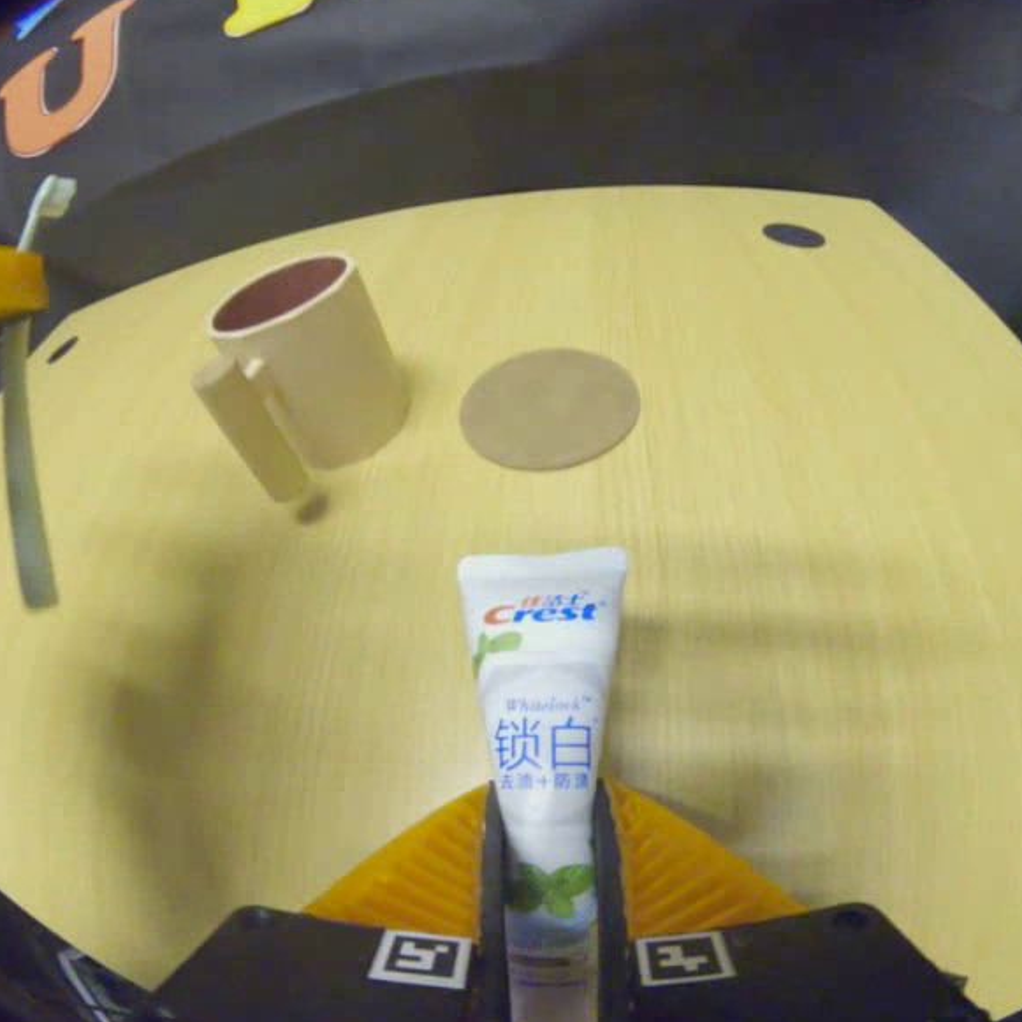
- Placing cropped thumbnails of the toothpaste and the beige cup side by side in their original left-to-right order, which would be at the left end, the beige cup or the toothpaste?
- The beige cup.
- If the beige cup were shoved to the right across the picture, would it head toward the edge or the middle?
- The middle.
